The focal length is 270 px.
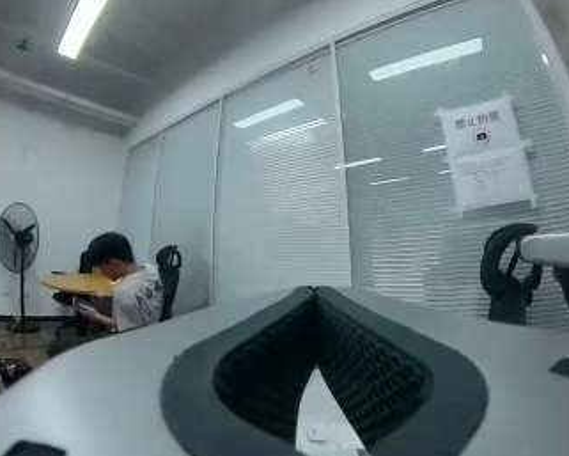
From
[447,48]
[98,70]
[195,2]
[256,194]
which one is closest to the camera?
[447,48]

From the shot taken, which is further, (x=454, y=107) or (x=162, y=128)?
(x=162, y=128)

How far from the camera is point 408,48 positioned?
1.089 metres

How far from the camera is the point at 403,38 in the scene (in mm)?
1100

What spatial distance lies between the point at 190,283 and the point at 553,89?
8.564 feet

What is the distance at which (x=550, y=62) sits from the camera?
66.4 centimetres

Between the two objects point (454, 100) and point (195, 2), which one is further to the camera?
point (195, 2)

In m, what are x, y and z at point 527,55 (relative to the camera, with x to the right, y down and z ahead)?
(1.073, -0.695, 0.727)

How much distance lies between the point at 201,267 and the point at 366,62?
1.857 m

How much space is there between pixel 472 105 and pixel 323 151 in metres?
0.805

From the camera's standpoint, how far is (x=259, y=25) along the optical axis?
184.9 cm

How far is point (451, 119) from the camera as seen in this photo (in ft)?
3.216

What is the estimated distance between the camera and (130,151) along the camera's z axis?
346.0 centimetres

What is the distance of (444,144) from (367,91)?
1.691 feet

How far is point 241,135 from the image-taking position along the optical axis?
74.46 inches

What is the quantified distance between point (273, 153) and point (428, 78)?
1.024 m

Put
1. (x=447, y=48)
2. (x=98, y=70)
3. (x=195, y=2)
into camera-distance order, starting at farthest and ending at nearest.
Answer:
(x=98, y=70), (x=195, y=2), (x=447, y=48)

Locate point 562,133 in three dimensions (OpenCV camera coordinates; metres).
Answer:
(1.102, -0.300, 0.690)

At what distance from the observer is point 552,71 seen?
669mm

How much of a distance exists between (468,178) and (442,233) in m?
0.261

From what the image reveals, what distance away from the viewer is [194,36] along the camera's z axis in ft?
8.485

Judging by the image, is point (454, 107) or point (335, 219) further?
point (335, 219)

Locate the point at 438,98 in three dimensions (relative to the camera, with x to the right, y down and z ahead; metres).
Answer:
(0.718, -0.575, 1.013)
